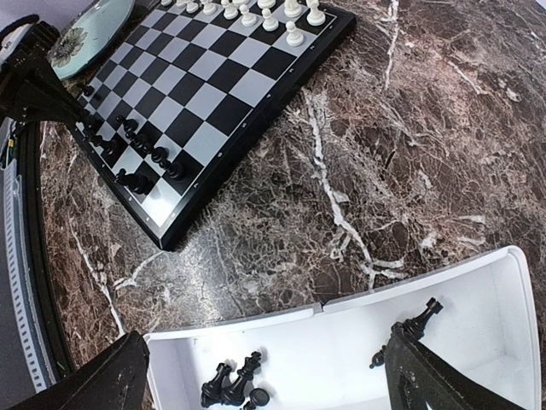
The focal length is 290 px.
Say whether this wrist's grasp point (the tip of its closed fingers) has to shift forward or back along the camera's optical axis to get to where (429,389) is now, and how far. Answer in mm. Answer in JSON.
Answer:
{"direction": "back", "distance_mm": 28}

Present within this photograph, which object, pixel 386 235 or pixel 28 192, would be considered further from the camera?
pixel 28 192

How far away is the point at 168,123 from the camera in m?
0.262

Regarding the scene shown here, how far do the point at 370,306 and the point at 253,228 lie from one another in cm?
10.7

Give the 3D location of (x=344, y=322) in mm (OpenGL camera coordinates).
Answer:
(56, -82, -190)

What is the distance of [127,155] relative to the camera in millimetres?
269

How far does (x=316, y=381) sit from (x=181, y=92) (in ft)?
0.918

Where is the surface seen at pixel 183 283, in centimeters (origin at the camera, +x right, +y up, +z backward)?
(-6.9, -6.6, -23.7)

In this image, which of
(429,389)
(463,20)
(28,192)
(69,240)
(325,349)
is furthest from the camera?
(28,192)

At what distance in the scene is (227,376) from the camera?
19.9 centimetres

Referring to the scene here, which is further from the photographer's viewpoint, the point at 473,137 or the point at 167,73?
the point at 167,73

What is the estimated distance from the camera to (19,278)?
313 millimetres

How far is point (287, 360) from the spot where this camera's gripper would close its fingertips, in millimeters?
119

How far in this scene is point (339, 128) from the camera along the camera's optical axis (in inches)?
8.99

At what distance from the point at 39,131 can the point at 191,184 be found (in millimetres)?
364

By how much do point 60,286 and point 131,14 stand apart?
0.421m

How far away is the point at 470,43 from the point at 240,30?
236 mm

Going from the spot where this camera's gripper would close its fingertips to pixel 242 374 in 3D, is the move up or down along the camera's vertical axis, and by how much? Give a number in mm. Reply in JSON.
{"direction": "down", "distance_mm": 72}

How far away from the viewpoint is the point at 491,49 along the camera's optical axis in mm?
200

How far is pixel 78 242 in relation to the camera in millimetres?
288

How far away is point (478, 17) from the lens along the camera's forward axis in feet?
0.688

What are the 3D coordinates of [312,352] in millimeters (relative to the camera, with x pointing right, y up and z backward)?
(34, -105, -191)

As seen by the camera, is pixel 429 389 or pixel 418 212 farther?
pixel 418 212

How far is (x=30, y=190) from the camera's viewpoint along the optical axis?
348 millimetres

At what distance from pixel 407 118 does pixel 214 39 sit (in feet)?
0.682

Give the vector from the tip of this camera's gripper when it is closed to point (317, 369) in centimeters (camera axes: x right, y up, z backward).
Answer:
(3.8, -6.6, -9.3)

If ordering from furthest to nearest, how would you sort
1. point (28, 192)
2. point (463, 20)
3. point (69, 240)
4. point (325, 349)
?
point (28, 192), point (69, 240), point (463, 20), point (325, 349)
